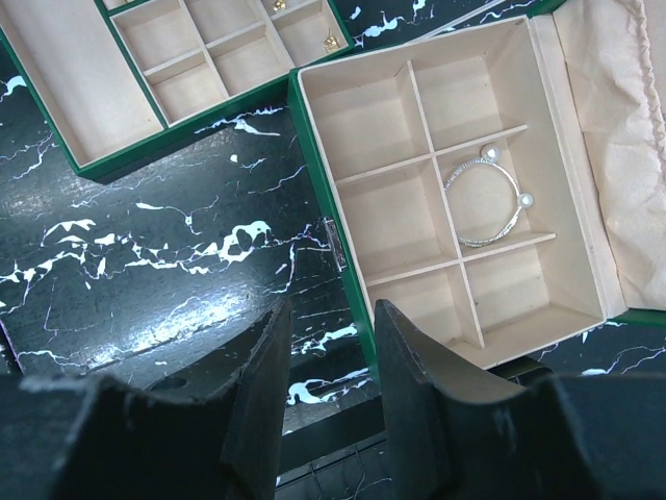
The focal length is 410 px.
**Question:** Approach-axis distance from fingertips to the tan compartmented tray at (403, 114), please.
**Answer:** approximately 21.0 centimetres

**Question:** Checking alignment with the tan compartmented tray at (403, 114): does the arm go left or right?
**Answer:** right

